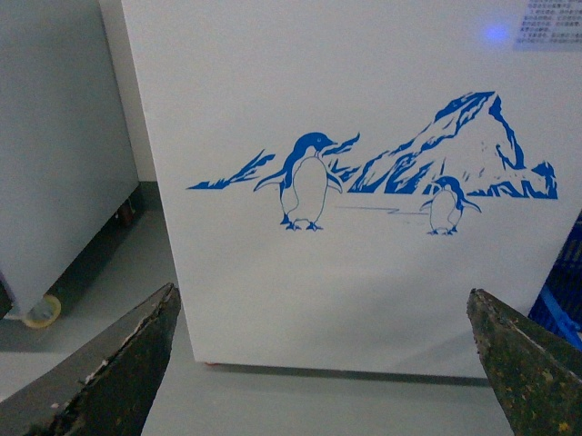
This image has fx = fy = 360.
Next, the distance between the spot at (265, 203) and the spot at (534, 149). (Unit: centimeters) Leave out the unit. 28.5
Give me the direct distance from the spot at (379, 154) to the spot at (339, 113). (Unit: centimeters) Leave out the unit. 6.1
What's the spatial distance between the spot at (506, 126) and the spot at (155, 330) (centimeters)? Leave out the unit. 38.5
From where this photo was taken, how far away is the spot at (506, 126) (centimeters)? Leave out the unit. 35.6
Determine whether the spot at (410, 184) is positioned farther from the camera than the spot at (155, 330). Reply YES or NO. YES
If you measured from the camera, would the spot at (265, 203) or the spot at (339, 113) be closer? spot at (339, 113)
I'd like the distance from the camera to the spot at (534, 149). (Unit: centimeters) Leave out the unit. 36.6
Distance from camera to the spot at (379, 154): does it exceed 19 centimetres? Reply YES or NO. YES
